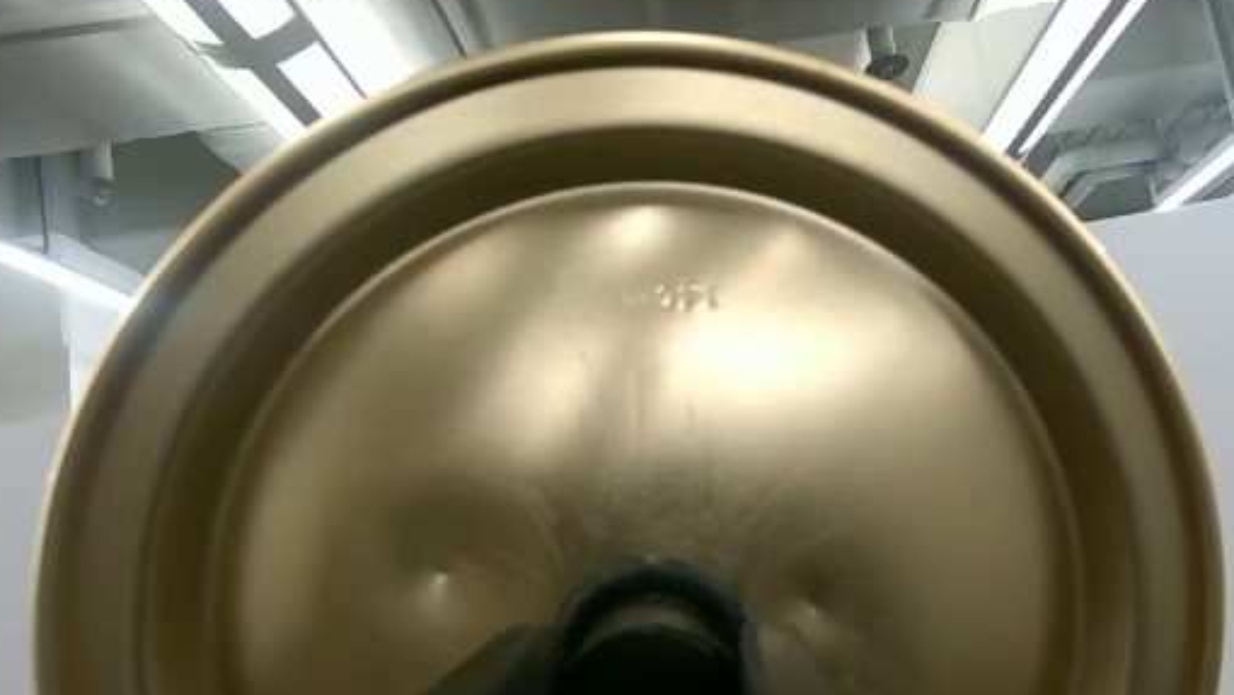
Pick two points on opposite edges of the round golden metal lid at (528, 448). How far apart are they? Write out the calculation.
True size ≈ 15.9 cm
Endpoints: (69, 438), (1201, 464)
Apparent size = √((1201 − 69)² + (464 − 438)²) = 1132 px
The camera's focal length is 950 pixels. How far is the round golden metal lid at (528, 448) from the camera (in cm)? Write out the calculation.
Distance = focal length × true size ÷ apparent size = 950 × 15.9 ÷ 1132 = 13.3 cm
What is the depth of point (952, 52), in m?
2.880
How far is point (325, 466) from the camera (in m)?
0.136
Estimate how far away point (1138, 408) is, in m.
0.138
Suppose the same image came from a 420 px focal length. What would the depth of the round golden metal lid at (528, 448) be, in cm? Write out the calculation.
Distance = focal length × true size ÷ apparent size = 420 × 15.9 ÷ 1132 = 5.9 cm
